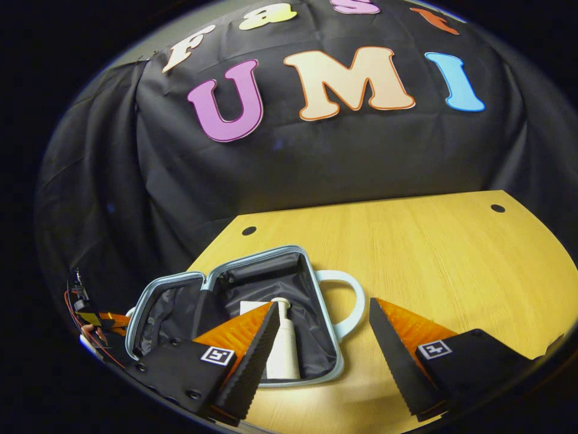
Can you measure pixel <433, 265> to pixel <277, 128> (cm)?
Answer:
61.1
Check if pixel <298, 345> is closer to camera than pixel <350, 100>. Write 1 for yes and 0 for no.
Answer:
1
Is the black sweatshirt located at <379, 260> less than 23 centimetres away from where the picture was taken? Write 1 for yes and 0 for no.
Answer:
not in view
